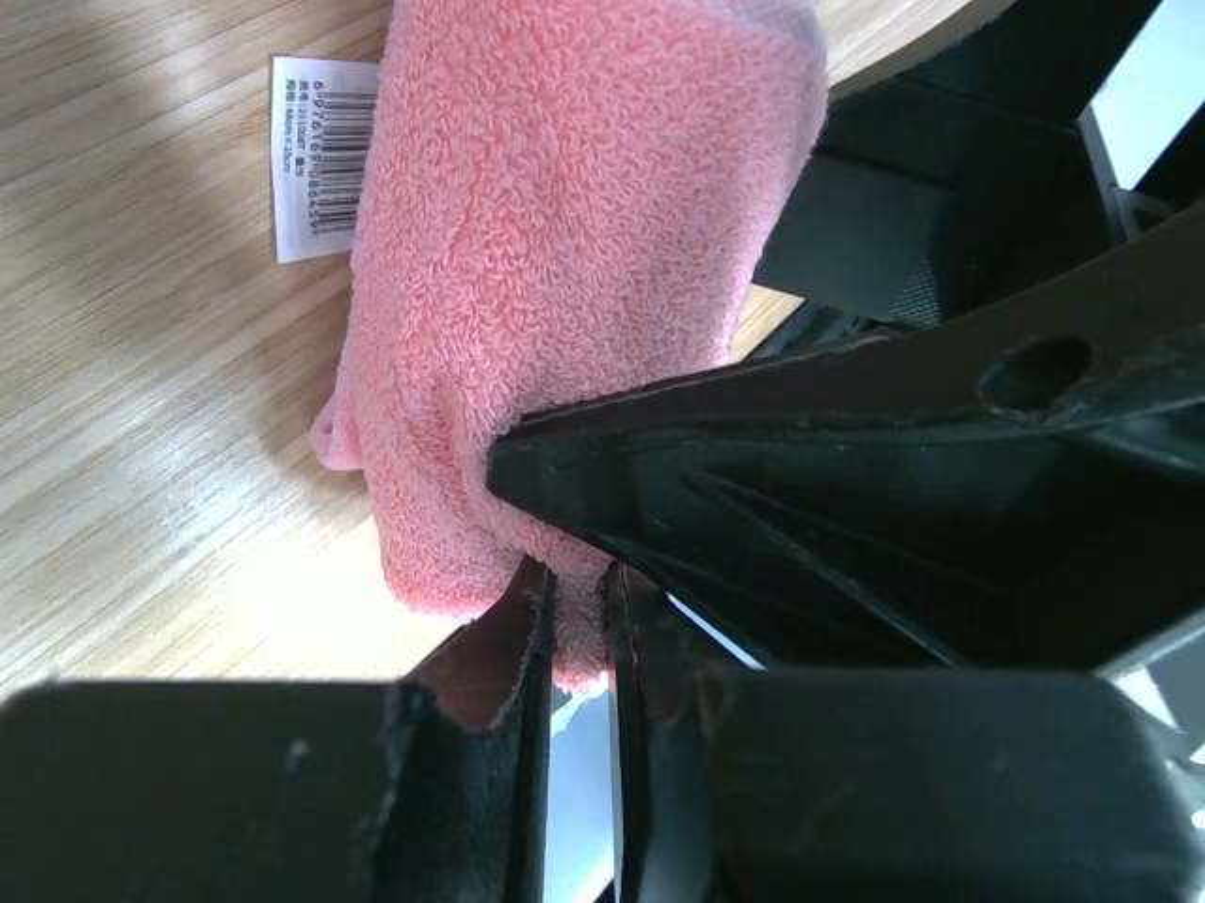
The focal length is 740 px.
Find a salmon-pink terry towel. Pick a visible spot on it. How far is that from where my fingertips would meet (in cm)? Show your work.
Where the fingertips would meet: at (587, 546), depth ~ 14.9 cm
Salmon-pink terry towel: at (588, 160), depth ~ 9.9 cm
Ahead = object depth - fingertip depth = 9.9 - 14.9 = -5.0 cm
Right of the fingertips ~ 0.1 cm
Down from the fingertips ~ -5.8 cm
Total distance = sqrt(ahead**2 + right**2 + down**2) = sqrt((-5.0)**2 + 0.1**2 + (-5.8)**2) = 7.7 cm
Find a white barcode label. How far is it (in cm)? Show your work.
Position in the image: (324, 98)
Edge pixels: (309, 257), (326, 60)
Apparent size = sqrt((326 - 309)**2 + (257 - 60)**2) = 198 px
Actual size ~ 3.0 cm
Distance from the camera = focal length * actual size / apparent size = 740 * 3.0 / 198 = 11.2 cm
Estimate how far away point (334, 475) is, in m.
0.155
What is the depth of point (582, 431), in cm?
10.4
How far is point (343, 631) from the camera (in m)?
0.188
